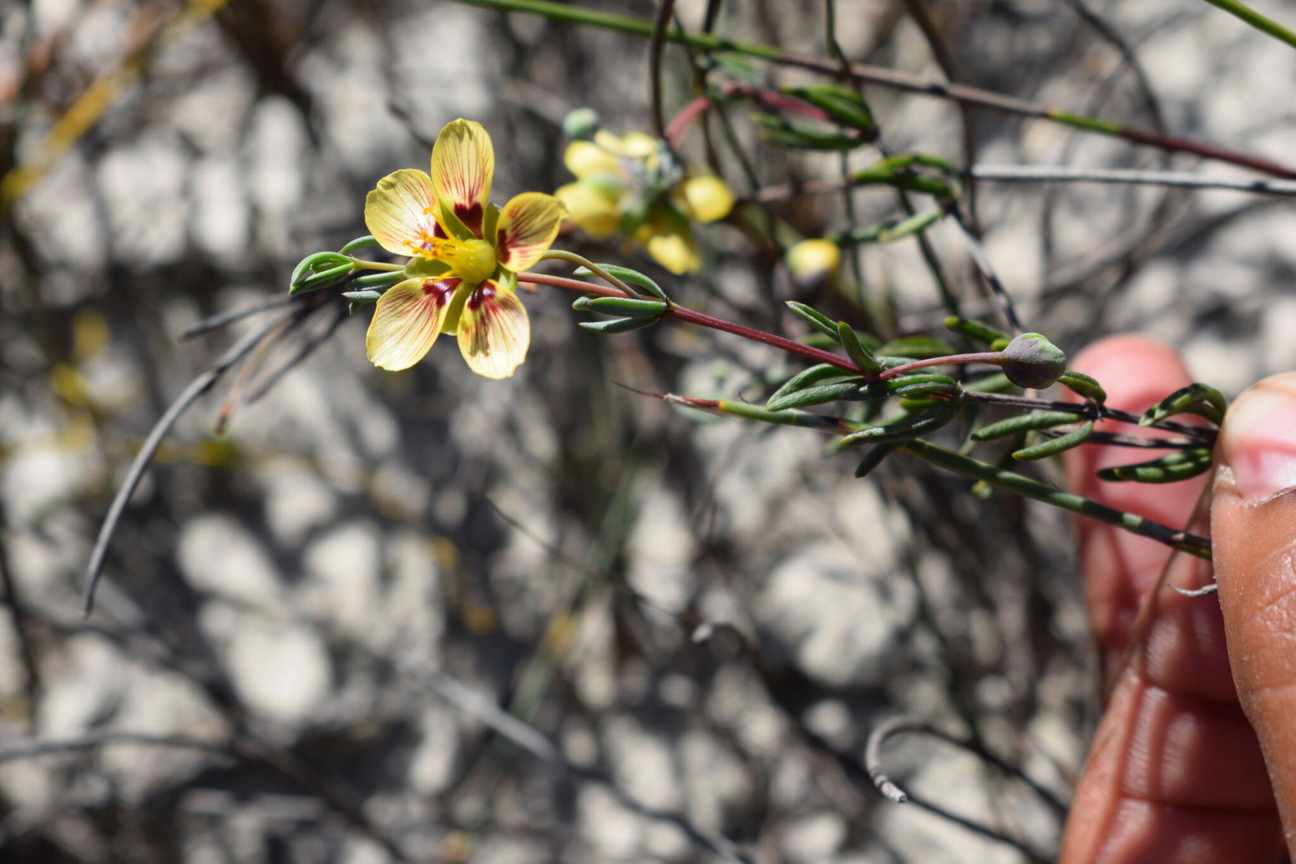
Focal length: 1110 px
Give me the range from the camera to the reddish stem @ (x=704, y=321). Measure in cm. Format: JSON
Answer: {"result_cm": 7.5}
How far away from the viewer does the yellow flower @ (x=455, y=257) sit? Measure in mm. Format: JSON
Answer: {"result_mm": 81}
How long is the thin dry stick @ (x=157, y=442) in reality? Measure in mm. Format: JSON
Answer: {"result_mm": 32}
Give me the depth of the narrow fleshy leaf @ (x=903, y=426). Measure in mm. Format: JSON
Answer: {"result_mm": 80}
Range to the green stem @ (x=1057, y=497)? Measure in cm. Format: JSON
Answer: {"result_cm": 8.5}
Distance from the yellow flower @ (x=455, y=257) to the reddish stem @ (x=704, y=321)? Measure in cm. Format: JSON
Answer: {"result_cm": 2.0}
